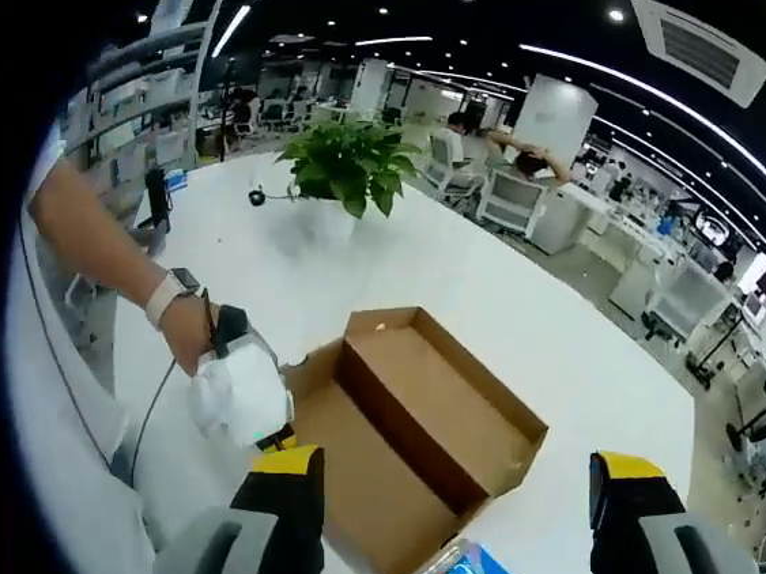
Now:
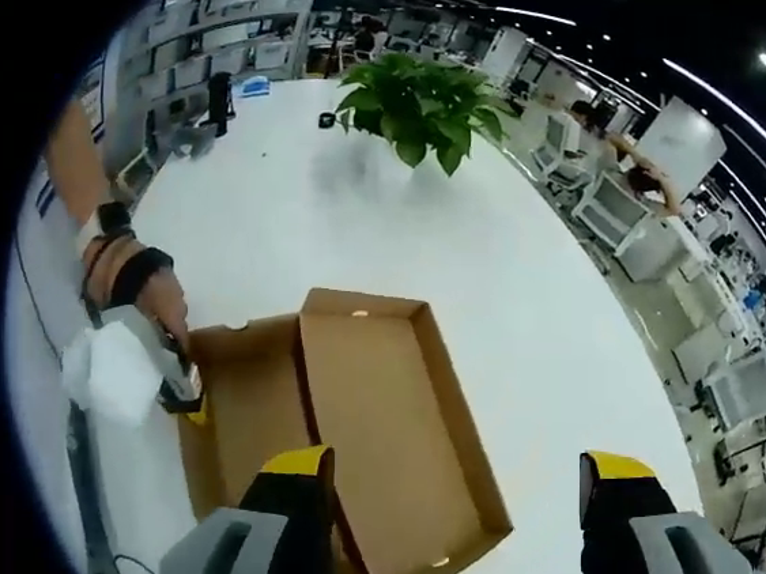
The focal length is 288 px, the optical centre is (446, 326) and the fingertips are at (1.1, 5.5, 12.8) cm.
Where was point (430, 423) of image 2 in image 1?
[461, 386]
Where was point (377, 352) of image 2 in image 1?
[404, 350]
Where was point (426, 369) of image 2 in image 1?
[440, 354]
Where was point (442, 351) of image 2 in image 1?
[448, 337]
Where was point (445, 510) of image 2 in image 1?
[499, 436]
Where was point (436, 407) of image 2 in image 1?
[459, 376]
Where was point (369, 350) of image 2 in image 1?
[398, 349]
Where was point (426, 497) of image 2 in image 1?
[486, 433]
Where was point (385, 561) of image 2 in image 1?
[488, 476]
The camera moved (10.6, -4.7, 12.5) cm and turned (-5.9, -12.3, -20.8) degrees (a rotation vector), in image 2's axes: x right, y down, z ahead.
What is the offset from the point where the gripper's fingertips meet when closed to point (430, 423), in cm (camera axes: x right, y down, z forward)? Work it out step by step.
Same point in image 1: (461, 386)
Lens distortion: small
Without the rotation = (461, 386) rotated by (5.9, 12.3, 20.8) degrees = (505, 370)
Parallax in x = 505 - 430 = 75 px
Pixels from centre = 505 - 446 = 59 px
Depth = (focal length * move right - pixels from centre * move ahead) / parallax = (288 * 10.6 - 59 * 12.5) / 75 = (3052.8 - 737.5) / 75 = 2315.3 / 75 = 30.9 cm
Right of the camera: about -1.8 cm
Down from the camera: about 10.9 cm
Offset = (right, down, depth) - fingertips = (-1.8, 10.9, 30.9) - (1.1, 5.5, 12.8) = (-2.9, 5.4, 18.1) cm
Between the fingers? no
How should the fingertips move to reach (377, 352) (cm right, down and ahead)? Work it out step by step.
Same point in image 1: (404, 350)
Lens distortion: small
Without the rotation = (404, 350) rotated by (5.9, 12.3, 20.8) degrees = (464, 316)
Parallax in x = 464 - 377 = 87 px
Pixels from centre = 464 - 446 = 18 px
Depth = (focal length * move right - pixels from centre * move ahead) / parallax = (288 * 10.6 - 18 * 12.5) / 87 = (3052.8 - 225) / 87 = 2827.8 / 87 = 32.5 cm
Right of the camera: about -7.9 cm
Down from the camera: about 3.1 cm
Offset = (right, down, depth) - fingertips = (-7.9, 3.1, 32.5) - (1.1, 5.5, 12.8) = (-9.0, -2.4, 19.7) cm
Between the fingers? no
